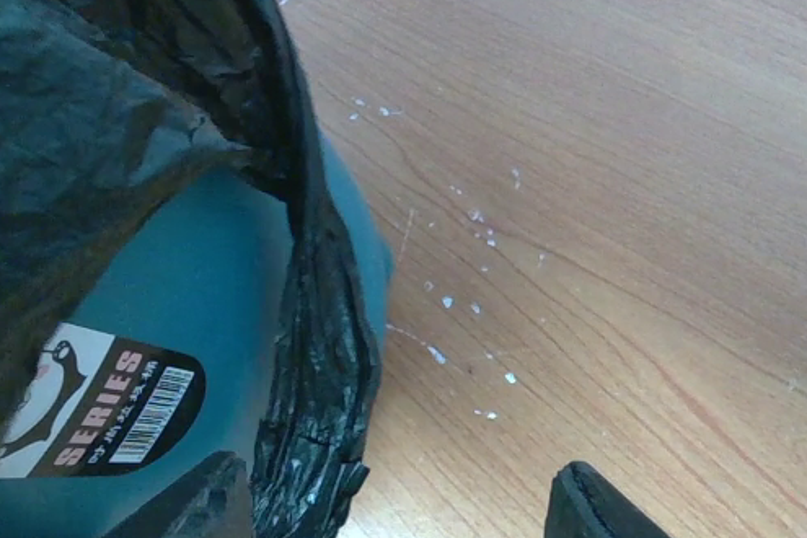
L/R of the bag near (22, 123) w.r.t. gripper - left
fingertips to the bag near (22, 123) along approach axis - 2.5 cm
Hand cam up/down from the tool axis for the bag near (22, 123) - up
